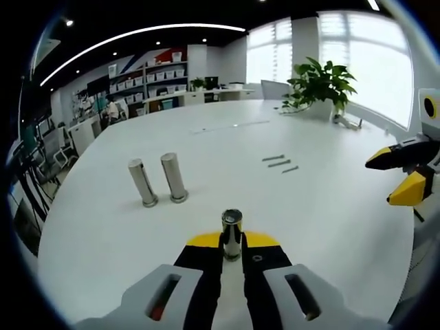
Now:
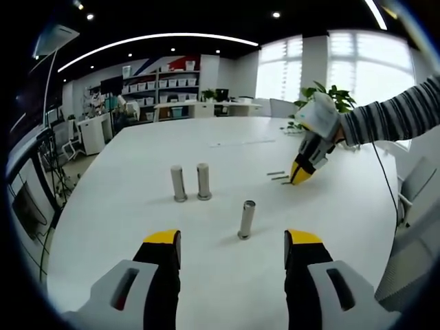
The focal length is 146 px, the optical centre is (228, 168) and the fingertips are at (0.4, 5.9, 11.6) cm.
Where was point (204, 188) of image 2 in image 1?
[175, 186]
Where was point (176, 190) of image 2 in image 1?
[142, 193]
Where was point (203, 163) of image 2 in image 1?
[167, 154]
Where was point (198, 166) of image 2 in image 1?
[162, 158]
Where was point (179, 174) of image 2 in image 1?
[140, 171]
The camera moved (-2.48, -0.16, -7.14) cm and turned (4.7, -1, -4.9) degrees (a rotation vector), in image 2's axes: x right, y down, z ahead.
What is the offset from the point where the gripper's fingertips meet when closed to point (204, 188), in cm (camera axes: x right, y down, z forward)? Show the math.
In image 1: (175, 186)
Lens distortion: small
With the camera's turn undone = (175, 186) rotated by (-4.7, 1, 4.9) degrees = (175, 194)
Shift in x = 175 − 204 = -29 px
Pixels from centre = 175 − 228 = -53 px
Depth = (focal length × move right − pixels from centre × move ahead) ÷ shift = (146 × (-2.48) − (-53) × (-7.14)) ÷ (-29) = (-362.08 − 378.42) ÷ (-29) = -740.5 ÷ (-29) = 25.5 cm
Right of the camera = (x − centre x) × depth ÷ focal length = (204 − 228) × 25.5 ÷ 146 = -4.2 cm
Down from the camera = (y − centre y) × depth ÷ focal length = (188 − 168) × 25.5 ÷ 146 = 3.5 cm
Offset = (right, down, depth) − fingertips = (-4.2, 3.5, 25.5) − (0.4, 5.9, 11.6) = (-4.6, -2.4, 13.9) cm
Between the fingers? no
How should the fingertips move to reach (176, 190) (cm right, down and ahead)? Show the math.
In image 1: (142, 193)
Lens distortion: too large to triangulate
Depth by eye ≈ 23.8 cm
Right of the camera ≈ -9.0 cm
Down from the camera ≈ 3.8 cm
Offset = (right, down, depth) − fingertips = (-9.0, 3.8, 23.8) − (0.4, 5.9, 11.6) = (-9.4, -2.1, 12.2) cm
Between the fingers? no
